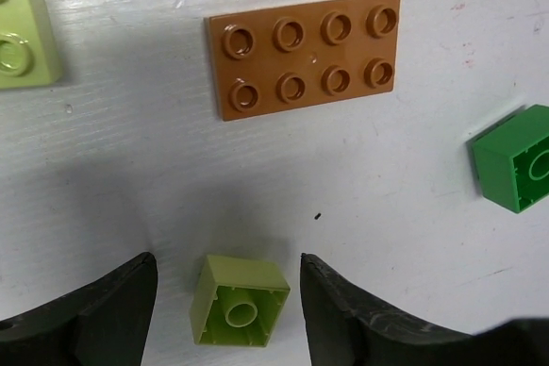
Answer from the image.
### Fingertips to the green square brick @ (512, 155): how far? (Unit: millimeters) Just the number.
119

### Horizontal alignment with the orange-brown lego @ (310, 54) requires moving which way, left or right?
right

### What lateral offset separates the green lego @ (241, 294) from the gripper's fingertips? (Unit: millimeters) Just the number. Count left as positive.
-6

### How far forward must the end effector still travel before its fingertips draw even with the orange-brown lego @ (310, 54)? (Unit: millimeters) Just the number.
35

